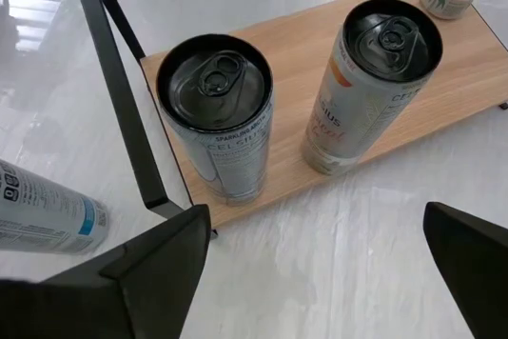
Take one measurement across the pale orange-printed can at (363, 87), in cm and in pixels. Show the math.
Real size ≈ 5.2 cm
Edge pixels: (326, 69), (404, 108)
Size in the image = √((404 - 326)² + (108 - 69)²) = 87 px
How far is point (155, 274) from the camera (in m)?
0.070
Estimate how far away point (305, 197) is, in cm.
33.4
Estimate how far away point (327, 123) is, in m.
0.222
